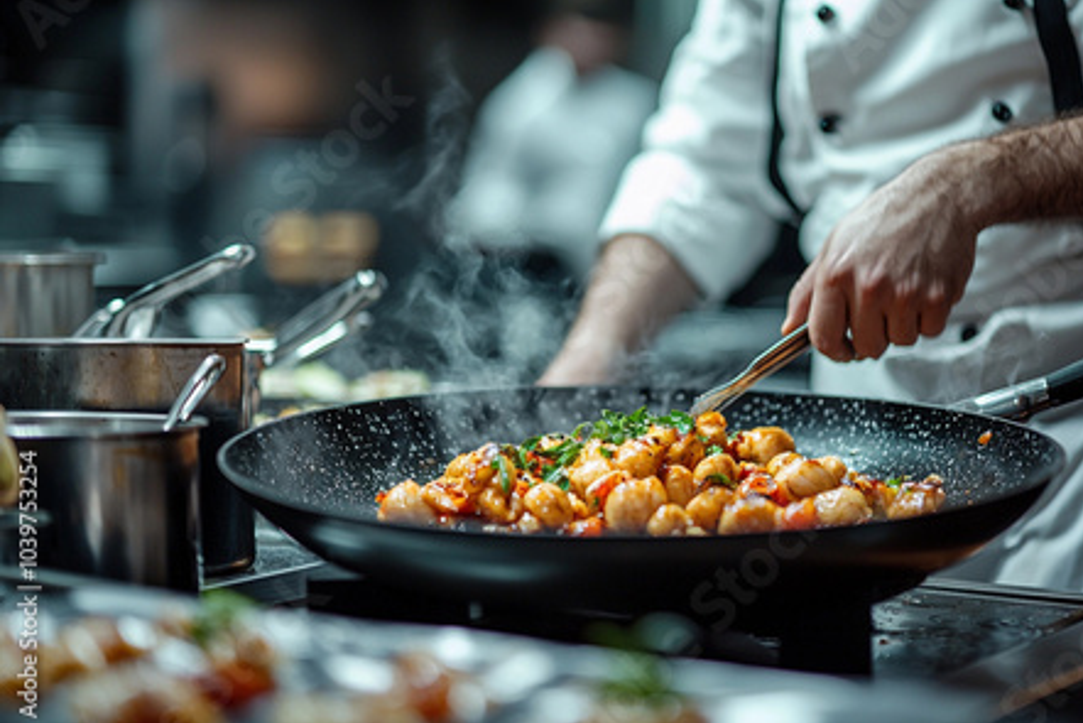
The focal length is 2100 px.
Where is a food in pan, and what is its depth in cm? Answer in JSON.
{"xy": [652, 484], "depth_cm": 116.1}
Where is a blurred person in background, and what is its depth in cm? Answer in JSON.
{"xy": [559, 128], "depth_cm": 369.0}
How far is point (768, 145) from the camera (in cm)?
172.7
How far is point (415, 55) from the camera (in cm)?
397.9
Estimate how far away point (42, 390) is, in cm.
123.3
